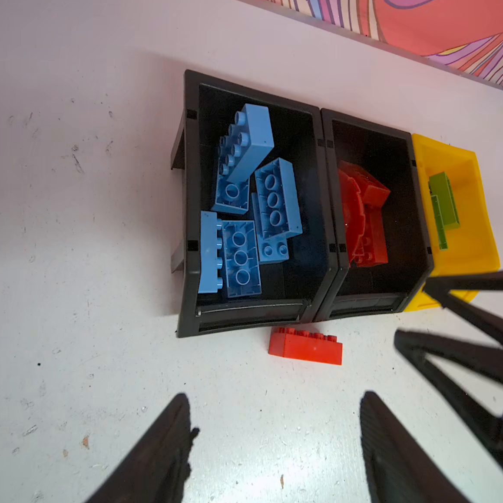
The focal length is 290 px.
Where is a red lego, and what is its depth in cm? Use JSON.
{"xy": [309, 346], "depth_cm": 27.3}
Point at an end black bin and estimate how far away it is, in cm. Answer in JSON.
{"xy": [298, 279], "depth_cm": 27.1}
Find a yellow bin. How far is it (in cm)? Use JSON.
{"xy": [471, 256], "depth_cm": 37.7}
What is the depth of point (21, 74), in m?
0.236
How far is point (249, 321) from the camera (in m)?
0.241
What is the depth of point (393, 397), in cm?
33.2
